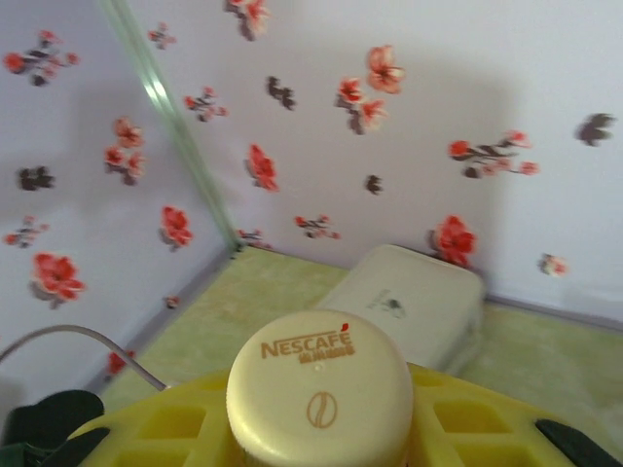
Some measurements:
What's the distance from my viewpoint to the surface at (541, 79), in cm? Around 45.3 cm
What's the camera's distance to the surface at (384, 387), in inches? Around 2.5 in
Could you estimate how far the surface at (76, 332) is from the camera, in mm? Around 776 mm
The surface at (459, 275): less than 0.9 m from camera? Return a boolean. True
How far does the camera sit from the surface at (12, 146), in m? Around 0.645 m
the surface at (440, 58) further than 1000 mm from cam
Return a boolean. False
